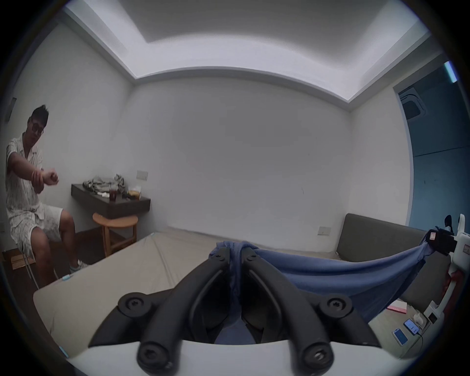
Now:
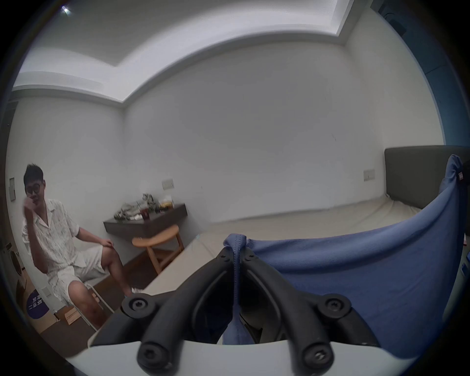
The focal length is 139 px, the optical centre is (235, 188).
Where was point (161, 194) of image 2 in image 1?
[132, 182]
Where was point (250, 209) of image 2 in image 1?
[207, 226]
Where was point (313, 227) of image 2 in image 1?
hidden
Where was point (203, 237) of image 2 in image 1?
[156, 236]
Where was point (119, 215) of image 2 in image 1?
[88, 184]
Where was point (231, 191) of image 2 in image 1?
[196, 204]
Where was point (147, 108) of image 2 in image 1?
[154, 96]
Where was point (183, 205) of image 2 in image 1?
[149, 200]
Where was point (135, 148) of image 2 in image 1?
[127, 128]
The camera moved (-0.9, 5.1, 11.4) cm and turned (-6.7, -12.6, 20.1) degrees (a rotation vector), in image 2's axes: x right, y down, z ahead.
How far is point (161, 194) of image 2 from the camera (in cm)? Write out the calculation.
Same point in image 1: (132, 182)
Lens distortion: too large to triangulate
Depth by eye ≈ 155.2 cm
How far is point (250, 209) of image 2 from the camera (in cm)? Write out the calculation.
Same point in image 1: (207, 226)
Lens distortion: small
Corrected for the turn = (207, 226) rotated by (6.7, 12.6, -20.1) degrees = (249, 211)
Disparity in y = 211 - 209 = 2 px, too small to triangulate
Depth by eye ≈ 132.6 cm
